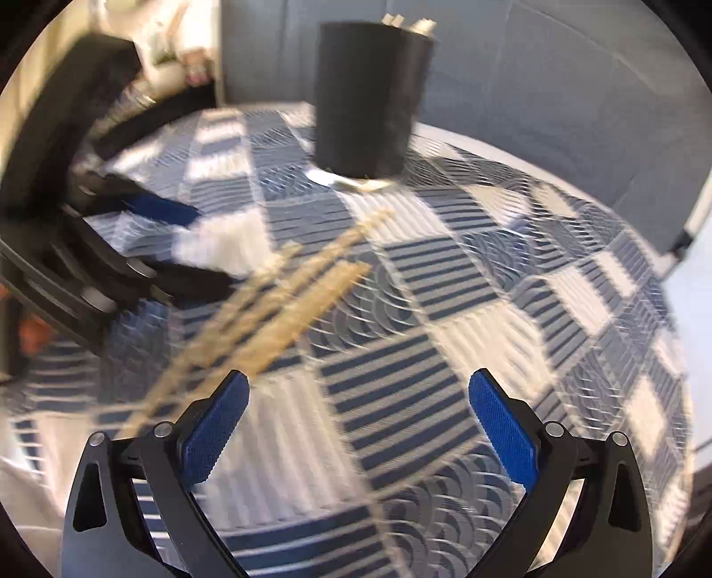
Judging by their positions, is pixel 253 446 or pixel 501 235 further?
pixel 501 235

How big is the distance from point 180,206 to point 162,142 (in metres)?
0.307

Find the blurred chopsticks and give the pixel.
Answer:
(267, 315)

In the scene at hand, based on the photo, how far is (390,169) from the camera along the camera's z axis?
0.788 feet

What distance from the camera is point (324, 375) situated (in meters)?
0.133

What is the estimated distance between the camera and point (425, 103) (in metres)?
0.392

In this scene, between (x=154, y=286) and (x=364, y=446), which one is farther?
(x=364, y=446)

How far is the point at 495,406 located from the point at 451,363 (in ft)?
0.201

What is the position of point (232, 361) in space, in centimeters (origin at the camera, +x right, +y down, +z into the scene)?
(-6.5, 3.4, 13.0)

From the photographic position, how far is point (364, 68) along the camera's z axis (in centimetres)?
15.9

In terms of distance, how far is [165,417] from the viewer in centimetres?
10.4

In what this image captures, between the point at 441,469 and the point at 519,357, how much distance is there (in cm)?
8.8

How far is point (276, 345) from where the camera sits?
14.0cm

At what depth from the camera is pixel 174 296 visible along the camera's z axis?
0.093 m

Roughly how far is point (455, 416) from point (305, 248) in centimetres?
14.2

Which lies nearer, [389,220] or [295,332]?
[295,332]

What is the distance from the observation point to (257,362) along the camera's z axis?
13.2 centimetres

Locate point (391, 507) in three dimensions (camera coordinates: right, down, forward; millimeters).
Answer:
(16, 95, 95)
